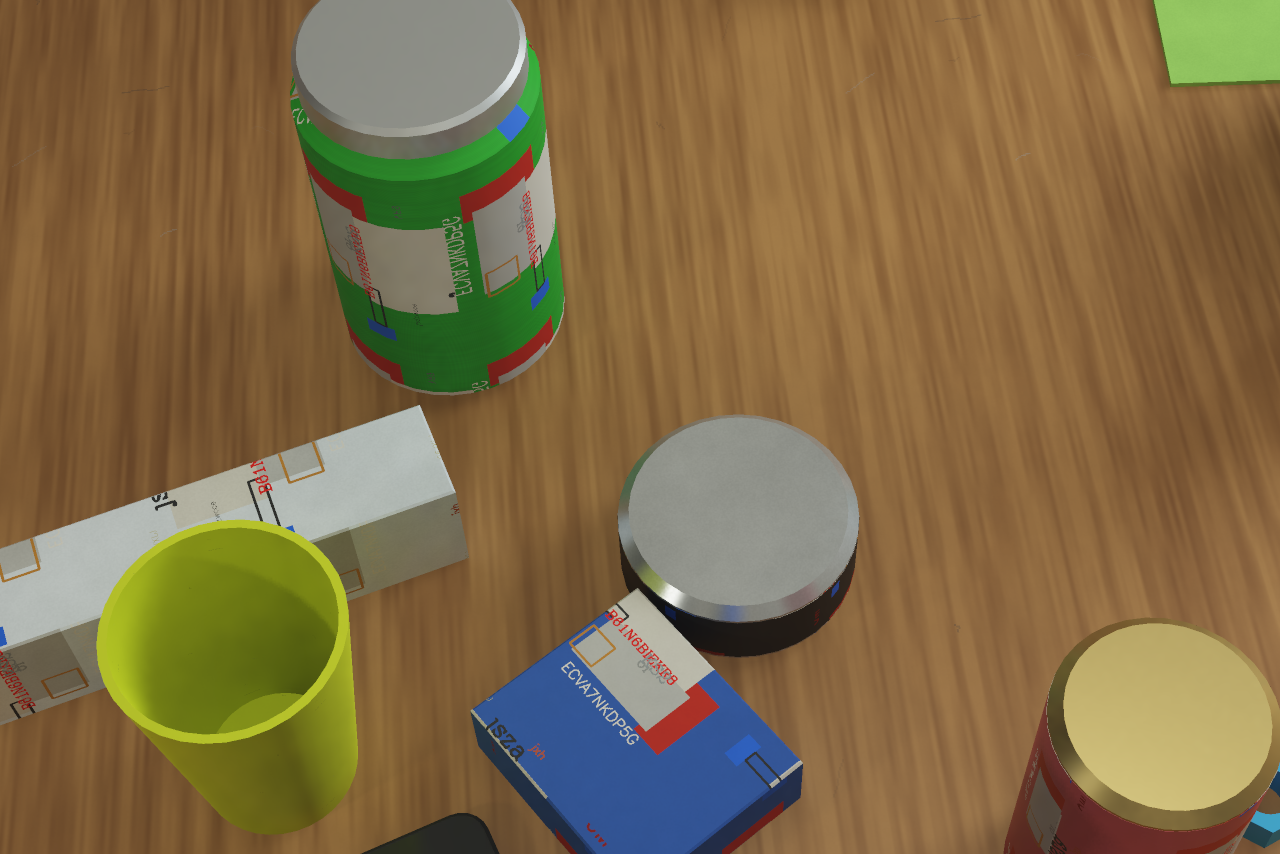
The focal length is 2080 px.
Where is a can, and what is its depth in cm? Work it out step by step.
Location: (739, 533)
Edges: (738, 414), (738, 657)
Size in pixels = 657 - 414 = 243 px
Real size ≈ 8.8 cm
Distance from the camera = focal length * real size / size in pixels = 2080 * 8.8 / 243 = 75.3 cm
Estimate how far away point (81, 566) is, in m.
0.71
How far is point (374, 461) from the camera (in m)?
0.73
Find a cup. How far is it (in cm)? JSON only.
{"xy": [236, 666], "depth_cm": 71.4}
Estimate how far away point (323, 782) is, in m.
0.68
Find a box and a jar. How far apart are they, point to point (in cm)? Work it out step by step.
Box: pixel (636, 743), depth ≈ 68.8 cm
Jar: pixel (431, 185), depth ≈ 69.4 cm
Gap in the image plane ≈ 19.7 cm
Depth gap = 69.4 - 68.8 = 0.6 cm
Distance = sqrt(gap in the image plane^2 + depth gap^2) = sqrt(19.7^2 + 0.6^2) = 19.7 cm
